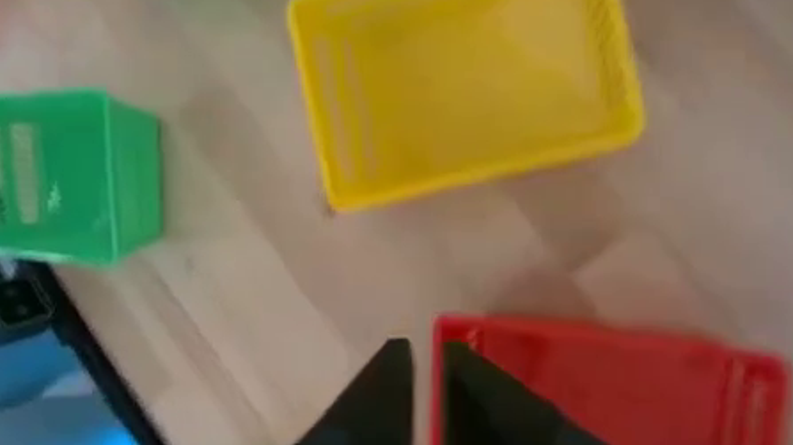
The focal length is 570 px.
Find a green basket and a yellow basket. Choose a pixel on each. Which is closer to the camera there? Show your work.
Green basket: pixel (59, 149), depth: about 46.0 cm
Yellow basket: pixel (465, 45), depth: about 31.7 cm
Comparison: 31.7 < 46.0
Closer to the camera: yellow basket
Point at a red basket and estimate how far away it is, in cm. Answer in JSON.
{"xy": [682, 398], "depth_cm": 30.3}
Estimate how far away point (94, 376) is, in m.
0.478
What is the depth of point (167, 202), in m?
0.434
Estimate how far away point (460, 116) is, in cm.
32.5
